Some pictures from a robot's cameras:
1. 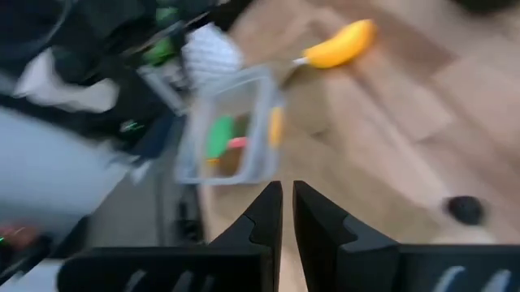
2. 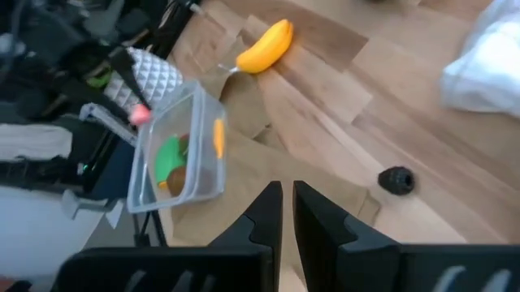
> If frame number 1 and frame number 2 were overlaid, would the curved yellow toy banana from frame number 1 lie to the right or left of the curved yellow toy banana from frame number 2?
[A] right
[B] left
A
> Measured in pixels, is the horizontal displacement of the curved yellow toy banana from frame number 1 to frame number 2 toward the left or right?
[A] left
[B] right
A
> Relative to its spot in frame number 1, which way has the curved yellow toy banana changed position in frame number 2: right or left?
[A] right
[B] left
B
